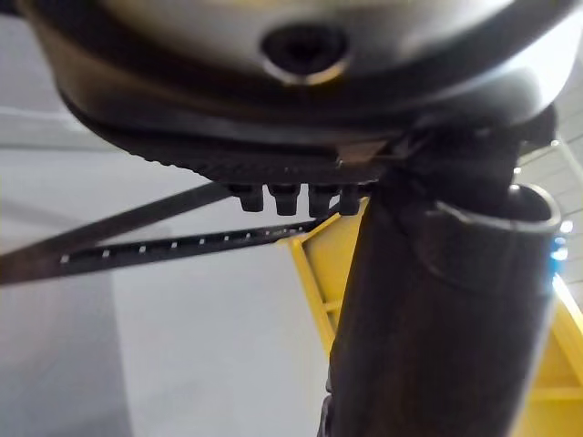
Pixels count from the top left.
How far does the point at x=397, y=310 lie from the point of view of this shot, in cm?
6.0 cm
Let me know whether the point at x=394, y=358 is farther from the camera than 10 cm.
no
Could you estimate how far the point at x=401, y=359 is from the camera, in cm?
6.0 cm
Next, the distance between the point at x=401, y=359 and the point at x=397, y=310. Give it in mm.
11 mm
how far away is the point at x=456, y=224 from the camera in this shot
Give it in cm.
4.8 cm
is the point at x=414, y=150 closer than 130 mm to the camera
yes
